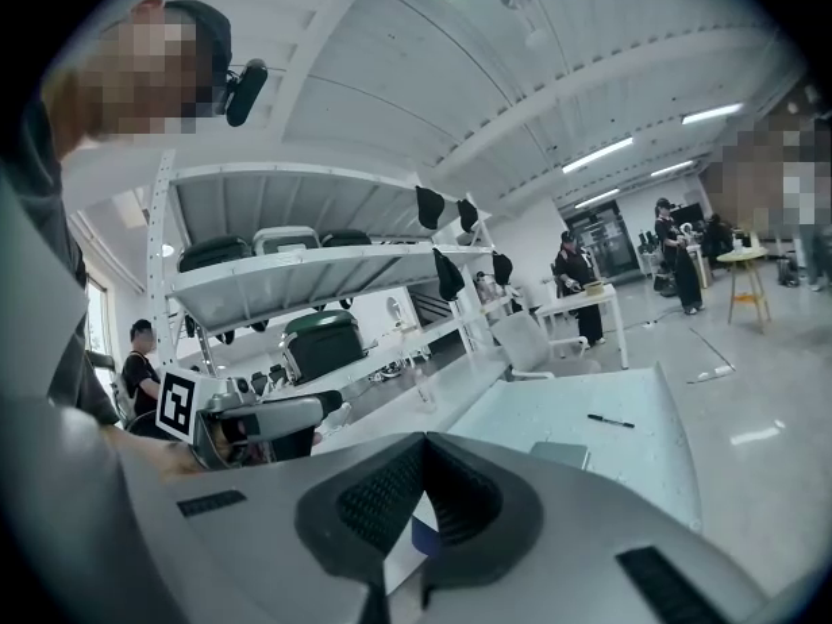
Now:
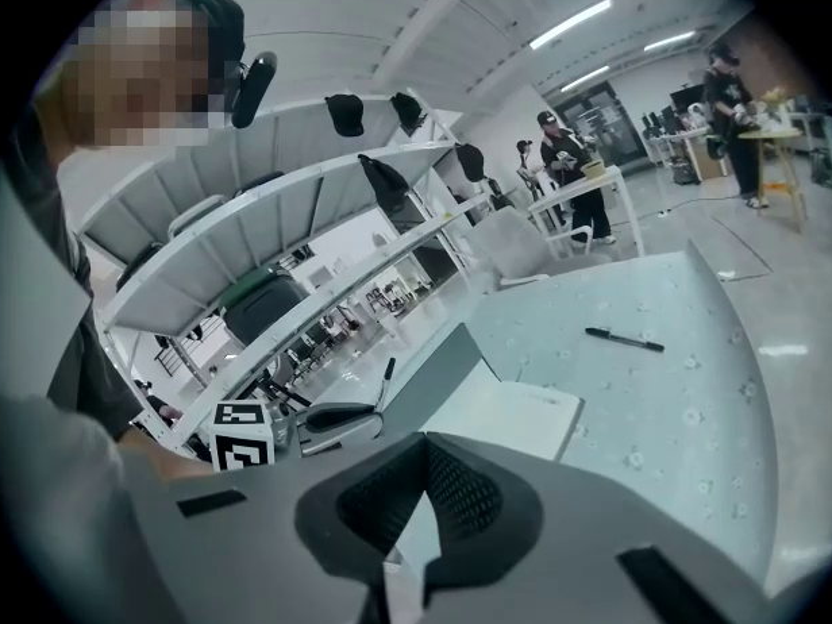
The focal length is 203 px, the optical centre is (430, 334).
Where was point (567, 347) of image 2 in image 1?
[577, 426]
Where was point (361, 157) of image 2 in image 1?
[434, 250]
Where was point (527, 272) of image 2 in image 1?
[531, 367]
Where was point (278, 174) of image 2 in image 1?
[364, 236]
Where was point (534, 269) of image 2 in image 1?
[536, 365]
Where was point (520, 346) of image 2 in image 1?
[543, 423]
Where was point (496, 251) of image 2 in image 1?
[510, 346]
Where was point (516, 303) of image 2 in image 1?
[534, 392]
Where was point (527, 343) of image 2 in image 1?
[548, 421]
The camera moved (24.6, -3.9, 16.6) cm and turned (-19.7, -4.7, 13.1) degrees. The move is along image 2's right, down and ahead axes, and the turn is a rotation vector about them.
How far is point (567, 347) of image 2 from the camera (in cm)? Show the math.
In image 1: (577, 426)
Lens distortion: too large to triangulate
Depth by eye ~ 33.7 cm
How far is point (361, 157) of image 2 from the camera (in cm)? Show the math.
In image 1: (434, 250)
Lens distortion: too large to triangulate
Depth by eye ~ 66.3 cm
